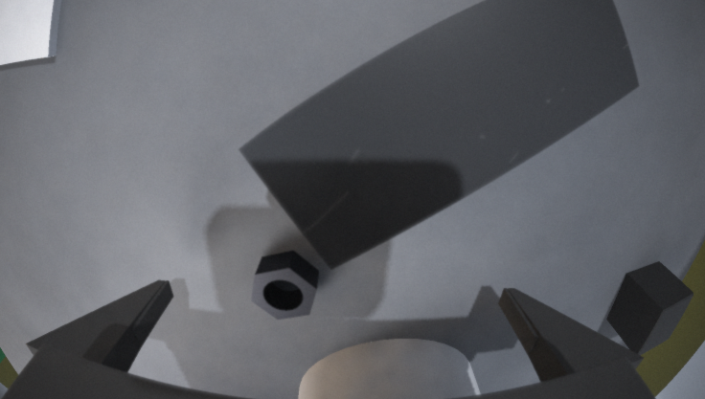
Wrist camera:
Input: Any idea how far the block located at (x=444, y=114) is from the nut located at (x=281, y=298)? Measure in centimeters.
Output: Approximately 8.0 cm
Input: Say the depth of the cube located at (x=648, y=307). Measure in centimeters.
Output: Approximately 9.0 cm
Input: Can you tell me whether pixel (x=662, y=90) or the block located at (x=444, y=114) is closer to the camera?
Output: The block located at (x=444, y=114)
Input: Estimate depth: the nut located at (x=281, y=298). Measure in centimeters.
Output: Approximately 9.8 cm
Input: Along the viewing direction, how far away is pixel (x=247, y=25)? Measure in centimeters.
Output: Approximately 7.0 cm
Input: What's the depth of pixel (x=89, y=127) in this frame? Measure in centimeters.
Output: Approximately 7.7 cm
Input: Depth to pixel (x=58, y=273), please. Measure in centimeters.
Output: Approximately 10.1 cm
